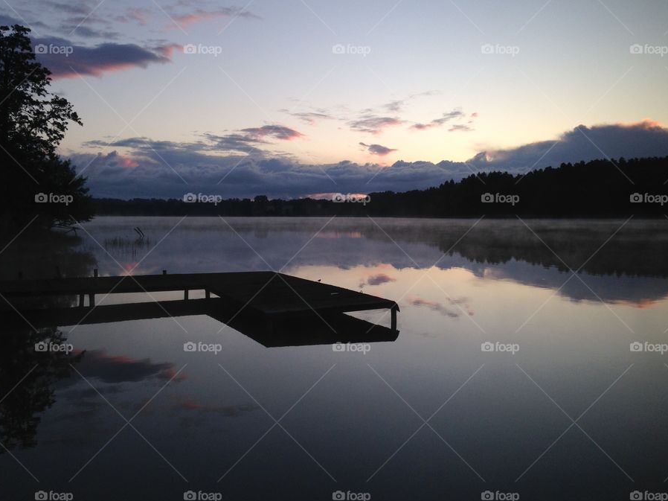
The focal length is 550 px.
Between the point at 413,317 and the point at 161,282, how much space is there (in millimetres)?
9984

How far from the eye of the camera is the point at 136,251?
44.8 meters

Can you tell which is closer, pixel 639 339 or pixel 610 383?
pixel 610 383

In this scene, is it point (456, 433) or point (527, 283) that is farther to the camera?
point (527, 283)

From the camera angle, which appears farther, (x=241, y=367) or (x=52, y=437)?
(x=241, y=367)

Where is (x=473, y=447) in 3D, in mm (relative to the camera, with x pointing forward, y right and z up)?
(7960, 2030, -2868)

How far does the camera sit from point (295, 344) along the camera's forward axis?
14567 mm

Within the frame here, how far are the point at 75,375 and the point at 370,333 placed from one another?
25.3 feet

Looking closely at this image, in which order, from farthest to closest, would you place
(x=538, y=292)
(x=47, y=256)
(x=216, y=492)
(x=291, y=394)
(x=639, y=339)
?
(x=47, y=256)
(x=538, y=292)
(x=639, y=339)
(x=291, y=394)
(x=216, y=492)

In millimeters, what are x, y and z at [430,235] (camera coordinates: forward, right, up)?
(73599, 13016, 2002)

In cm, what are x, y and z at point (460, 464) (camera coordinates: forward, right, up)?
(743, 172, -291)

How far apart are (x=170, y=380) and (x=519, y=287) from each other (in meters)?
18.0

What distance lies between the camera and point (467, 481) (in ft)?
22.9

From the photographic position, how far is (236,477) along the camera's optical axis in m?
7.01

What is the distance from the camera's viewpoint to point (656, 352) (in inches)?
531

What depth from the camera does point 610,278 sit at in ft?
92.1

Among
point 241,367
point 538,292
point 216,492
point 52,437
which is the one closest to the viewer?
point 216,492

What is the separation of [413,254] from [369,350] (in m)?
29.8

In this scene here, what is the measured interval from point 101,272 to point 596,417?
2693 cm

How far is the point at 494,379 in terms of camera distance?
11.3 metres

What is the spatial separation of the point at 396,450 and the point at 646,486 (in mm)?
3183

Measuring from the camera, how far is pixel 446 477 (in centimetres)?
711

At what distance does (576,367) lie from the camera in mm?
12142
